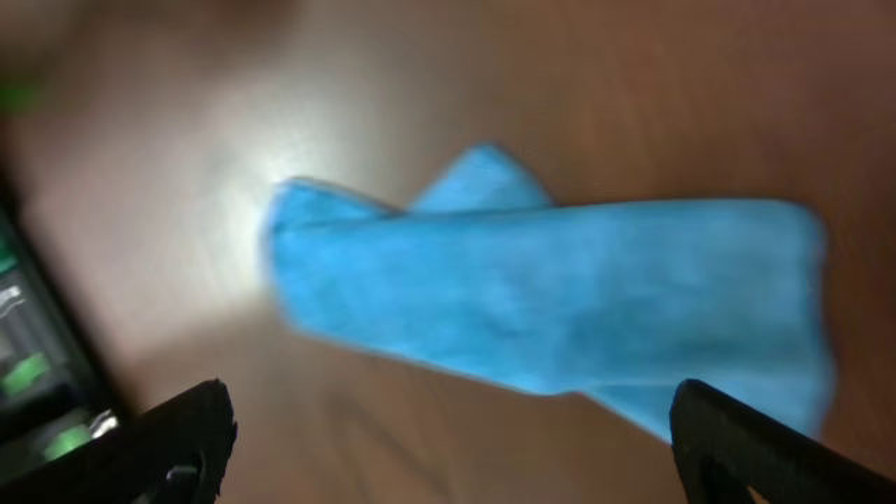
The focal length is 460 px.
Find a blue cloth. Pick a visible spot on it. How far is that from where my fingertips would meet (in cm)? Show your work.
Where the fingertips would meet: at (443, 416), depth ≈ 9.5 cm
Blue cloth: at (605, 301), depth ≈ 28.4 cm
Forward = object depth - fingertip depth = 28.4 - 9.5 = 18.9 cm
Right of the fingertips ≈ 10.1 cm
Down from the fingertips ≈ -0.2 cm
Distance = sqrt(forward^2 + right^2 + down^2) = sqrt(18.9^2 + 10.1^2 + (-0.2)^2) = 21.4 cm
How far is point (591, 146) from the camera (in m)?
0.273
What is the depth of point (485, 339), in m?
0.300
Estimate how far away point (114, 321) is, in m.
0.345
